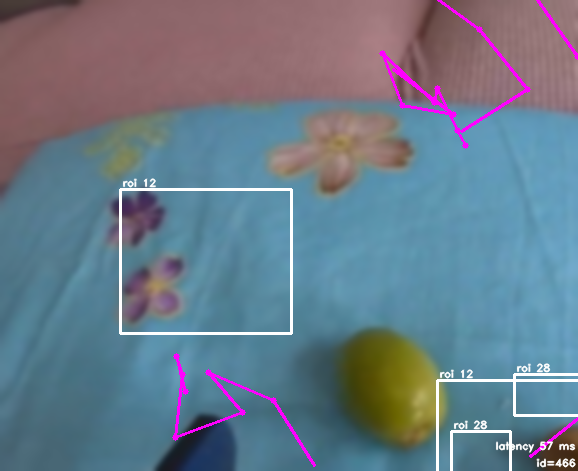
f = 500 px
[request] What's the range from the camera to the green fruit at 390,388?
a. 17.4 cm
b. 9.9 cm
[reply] a
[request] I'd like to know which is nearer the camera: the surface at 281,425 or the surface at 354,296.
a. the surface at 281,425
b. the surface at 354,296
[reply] a
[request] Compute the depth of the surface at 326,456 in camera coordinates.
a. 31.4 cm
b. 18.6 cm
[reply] b
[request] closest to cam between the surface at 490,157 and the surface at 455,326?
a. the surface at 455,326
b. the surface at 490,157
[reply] a
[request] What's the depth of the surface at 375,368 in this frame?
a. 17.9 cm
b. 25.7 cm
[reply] a
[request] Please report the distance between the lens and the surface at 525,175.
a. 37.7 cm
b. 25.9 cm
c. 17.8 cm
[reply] b
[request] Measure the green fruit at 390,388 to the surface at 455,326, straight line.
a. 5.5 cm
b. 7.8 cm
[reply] a
